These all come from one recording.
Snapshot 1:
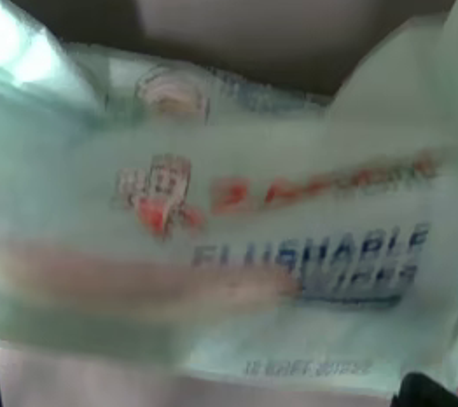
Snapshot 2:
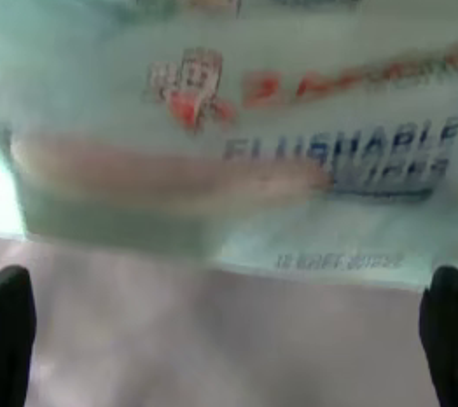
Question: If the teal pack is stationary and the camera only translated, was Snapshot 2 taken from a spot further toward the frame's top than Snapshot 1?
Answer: no

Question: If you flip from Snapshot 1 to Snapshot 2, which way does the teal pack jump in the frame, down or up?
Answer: up

